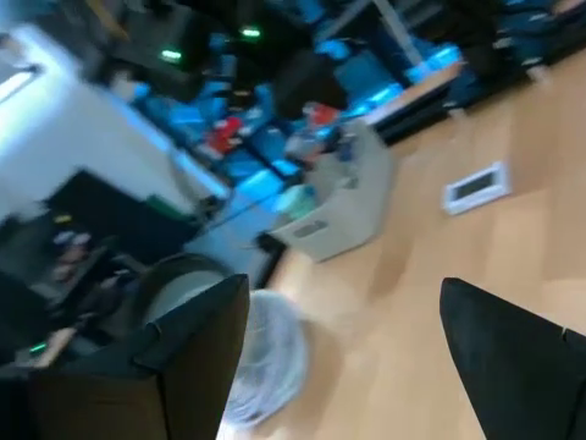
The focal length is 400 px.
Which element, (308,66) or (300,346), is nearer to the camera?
(308,66)

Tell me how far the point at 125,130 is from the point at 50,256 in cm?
169.7

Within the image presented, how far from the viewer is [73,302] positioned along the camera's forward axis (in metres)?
3.171

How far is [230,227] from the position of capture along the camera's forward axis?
14.755 ft

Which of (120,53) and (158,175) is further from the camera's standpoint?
(158,175)

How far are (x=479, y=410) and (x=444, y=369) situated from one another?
23.9 centimetres

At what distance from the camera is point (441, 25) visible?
1.525ft

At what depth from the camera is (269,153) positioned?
324.1 centimetres

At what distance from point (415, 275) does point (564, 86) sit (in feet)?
0.858

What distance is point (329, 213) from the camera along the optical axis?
1.594 ft

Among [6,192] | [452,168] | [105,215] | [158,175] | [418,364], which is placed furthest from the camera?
[158,175]

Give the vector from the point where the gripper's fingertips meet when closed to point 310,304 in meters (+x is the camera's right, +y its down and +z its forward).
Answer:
(0.009, 0.090, 0.401)

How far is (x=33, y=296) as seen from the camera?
3147 millimetres

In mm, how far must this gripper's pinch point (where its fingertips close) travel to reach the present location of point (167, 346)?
55

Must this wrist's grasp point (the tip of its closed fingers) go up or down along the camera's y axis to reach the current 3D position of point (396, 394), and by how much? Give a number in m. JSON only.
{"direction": "down", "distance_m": 0.123}

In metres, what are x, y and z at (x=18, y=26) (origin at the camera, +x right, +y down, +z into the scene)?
(-2.467, -1.743, 3.628)

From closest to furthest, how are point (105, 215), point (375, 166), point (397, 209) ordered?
point (397, 209) < point (375, 166) < point (105, 215)

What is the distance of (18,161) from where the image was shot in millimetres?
3672

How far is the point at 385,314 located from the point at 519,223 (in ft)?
0.495

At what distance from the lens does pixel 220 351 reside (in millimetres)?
83

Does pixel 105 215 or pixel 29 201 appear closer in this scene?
pixel 29 201

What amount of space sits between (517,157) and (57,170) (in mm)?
4265

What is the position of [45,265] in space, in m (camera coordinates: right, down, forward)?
(-1.865, 0.347, 3.023)

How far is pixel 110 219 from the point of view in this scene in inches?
161.02

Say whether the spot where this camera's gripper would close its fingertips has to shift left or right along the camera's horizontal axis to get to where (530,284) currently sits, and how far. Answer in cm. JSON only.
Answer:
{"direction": "right", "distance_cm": 16.6}

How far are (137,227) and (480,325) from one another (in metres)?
4.473

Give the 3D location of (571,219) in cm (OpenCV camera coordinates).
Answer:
(21.9, 0.0, 30.1)
